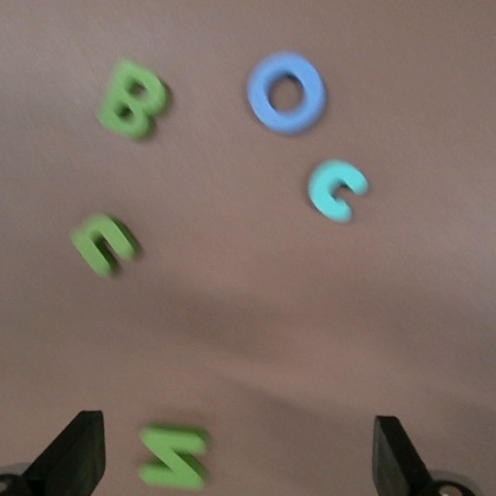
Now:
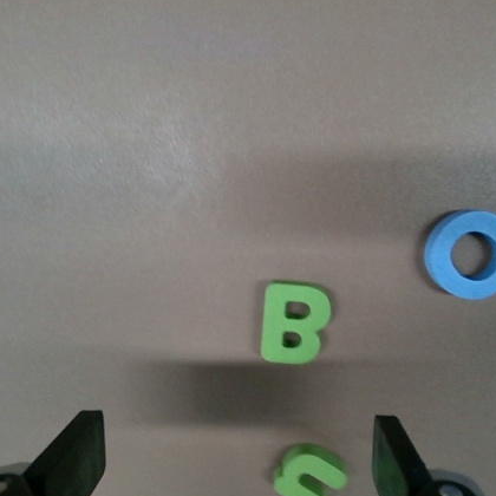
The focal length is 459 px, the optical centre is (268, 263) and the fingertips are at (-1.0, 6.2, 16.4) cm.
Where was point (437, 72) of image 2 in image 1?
out of view
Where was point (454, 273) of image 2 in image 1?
[270, 109]
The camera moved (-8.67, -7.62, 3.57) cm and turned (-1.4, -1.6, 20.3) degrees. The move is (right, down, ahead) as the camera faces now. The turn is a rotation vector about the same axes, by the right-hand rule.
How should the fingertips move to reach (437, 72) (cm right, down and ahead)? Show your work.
In image 1: out of view, so can't triangulate
Estimated depth ~ 16.2 cm
Right of the camera = (x - centre x) * depth / focal length = (437 - 268) * 16.2 / 459 = 6.0 cm
Down from the camera = (y - centre y) * depth / focal length = (72 - 263) * 16.2 / 459 = -6.7 cm
Offset = (right, down, depth) - fingertips = (6.0, -6.7, 16.2) - (-1.0, 6.2, 16.4) = (7.0, -12.9, -0.2) cm
Would the fingertips close on that exact spot? no
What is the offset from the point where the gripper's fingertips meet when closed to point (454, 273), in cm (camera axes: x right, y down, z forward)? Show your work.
In image 1: (270, 109)
Lens distortion: small
Without the rotation = (270, 109) rotated by (1.4, 1.6, -20.3) degrees = (227, 104)
Shift in x = 227 - 454 = -227 px
Pixels from centre = 227 - 268 = -41 px
Depth = (focal length * move right - pixels from centre * move ahead) / shift = (459 * (-8.67) - (-41) * 3.57) / (-227) = (-3979.53 - (-146.37)) / (-227) = -3833.16 / (-227) = 16.9 cm
Right of the camera = (x - centre x) * depth / focal length = (454 - 268) * 16.9 / 459 = 6.8 cm
Down from the camera = (y - centre y) * depth / focal length = (273 - 263) * 16.9 / 459 = 0.4 cm
Offset = (right, down, depth) - fingertips = (6.8, 0.4, 16.9) - (-1.0, 6.2, 16.4) = (7.8, -5.8, 0.5) cm
Would the fingertips close on that exact spot? no
